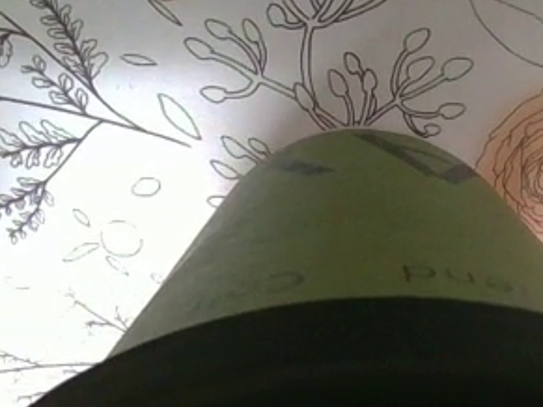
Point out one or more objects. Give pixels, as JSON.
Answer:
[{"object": "lidded takeout coffee", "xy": [357, 238]}]

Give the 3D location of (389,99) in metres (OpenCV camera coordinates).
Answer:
(0.024, -0.021, 0.148)

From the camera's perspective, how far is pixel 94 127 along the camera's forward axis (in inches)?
6.18

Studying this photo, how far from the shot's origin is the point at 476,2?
14.0 cm

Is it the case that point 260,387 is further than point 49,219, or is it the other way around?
point 49,219

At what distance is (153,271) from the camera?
168 millimetres

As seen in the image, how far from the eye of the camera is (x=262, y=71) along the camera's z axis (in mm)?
149

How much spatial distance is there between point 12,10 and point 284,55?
0.172ft

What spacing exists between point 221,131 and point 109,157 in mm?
24

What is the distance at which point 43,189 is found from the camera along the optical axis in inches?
6.42

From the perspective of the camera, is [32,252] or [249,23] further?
[32,252]

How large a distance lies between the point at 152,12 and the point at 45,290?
0.068 metres

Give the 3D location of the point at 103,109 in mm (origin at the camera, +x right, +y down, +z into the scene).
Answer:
(-33, -19, 155)

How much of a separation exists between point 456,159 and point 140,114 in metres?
0.064

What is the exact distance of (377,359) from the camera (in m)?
0.049

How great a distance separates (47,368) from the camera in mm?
180

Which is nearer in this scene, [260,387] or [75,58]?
[260,387]

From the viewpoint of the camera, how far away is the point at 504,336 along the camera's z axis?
0.050 m
